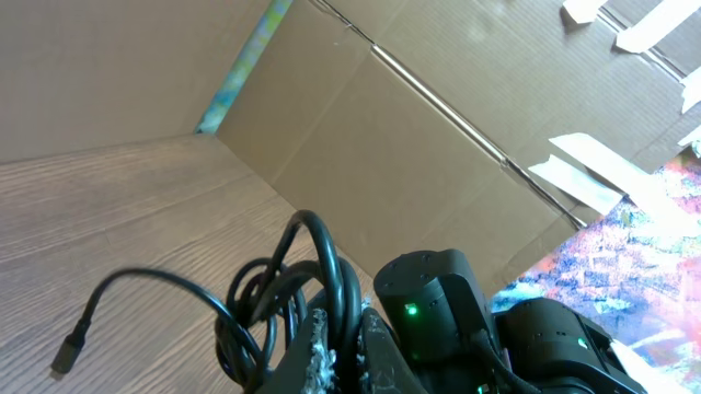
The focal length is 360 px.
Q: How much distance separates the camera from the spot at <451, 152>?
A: It's 789 mm away.
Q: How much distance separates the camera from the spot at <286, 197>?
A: It's 950 mm away.
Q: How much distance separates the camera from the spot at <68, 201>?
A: It's 549 mm away.
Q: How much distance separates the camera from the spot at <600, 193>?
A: It's 725 mm away.
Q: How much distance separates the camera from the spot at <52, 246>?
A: It's 485 mm away.
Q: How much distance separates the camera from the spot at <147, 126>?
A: It's 740 mm away.
